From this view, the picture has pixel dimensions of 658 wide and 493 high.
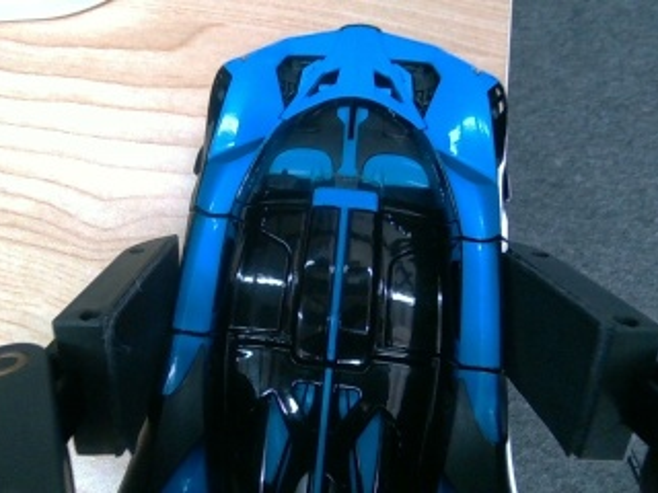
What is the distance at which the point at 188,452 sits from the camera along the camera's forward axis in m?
0.069

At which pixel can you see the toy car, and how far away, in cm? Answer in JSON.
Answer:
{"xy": [344, 255], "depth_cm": 7.8}

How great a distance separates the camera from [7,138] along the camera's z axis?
12.3cm

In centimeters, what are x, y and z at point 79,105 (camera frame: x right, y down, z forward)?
(-7.5, -4.3, 12.7)

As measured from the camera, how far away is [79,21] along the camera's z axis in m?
0.139

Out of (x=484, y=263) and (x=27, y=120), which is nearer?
(x=484, y=263)

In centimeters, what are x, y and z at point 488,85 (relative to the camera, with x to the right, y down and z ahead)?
(3.1, -3.2, 9.1)

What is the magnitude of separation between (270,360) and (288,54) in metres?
0.062

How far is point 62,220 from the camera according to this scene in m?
0.114

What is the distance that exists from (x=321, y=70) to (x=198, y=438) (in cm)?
7.3

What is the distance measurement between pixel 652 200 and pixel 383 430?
0.921 m

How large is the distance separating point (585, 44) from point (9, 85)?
1.062 m

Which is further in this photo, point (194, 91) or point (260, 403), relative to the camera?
point (194, 91)

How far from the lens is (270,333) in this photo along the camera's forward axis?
0.075 metres

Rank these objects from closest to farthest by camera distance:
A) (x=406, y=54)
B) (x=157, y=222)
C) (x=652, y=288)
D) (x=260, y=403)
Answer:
(x=260, y=403)
(x=406, y=54)
(x=157, y=222)
(x=652, y=288)

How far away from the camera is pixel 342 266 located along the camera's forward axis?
3.06 inches

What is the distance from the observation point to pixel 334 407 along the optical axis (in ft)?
0.238

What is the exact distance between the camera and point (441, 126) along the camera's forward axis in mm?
88
